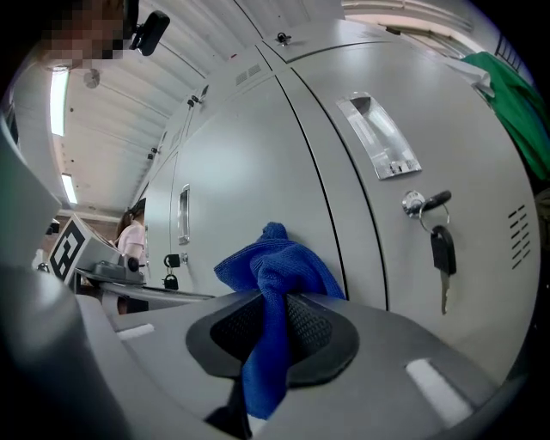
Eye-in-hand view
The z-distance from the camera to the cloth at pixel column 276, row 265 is 3.9 inches.
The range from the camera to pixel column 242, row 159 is 6.0 inches.
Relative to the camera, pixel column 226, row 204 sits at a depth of 6.1 inches.
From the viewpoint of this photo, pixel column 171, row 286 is 5.9 inches away.
